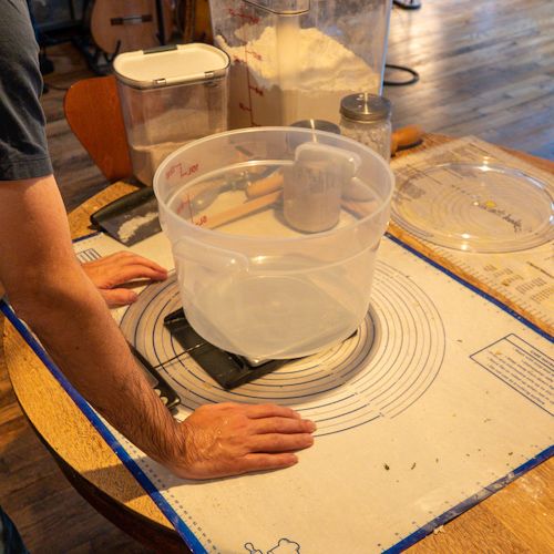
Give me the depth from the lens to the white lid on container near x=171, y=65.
178.9 cm
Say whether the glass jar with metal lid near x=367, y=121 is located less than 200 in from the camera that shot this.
yes
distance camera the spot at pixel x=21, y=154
106.8 cm
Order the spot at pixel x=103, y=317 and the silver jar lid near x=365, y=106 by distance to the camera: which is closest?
the spot at pixel x=103, y=317
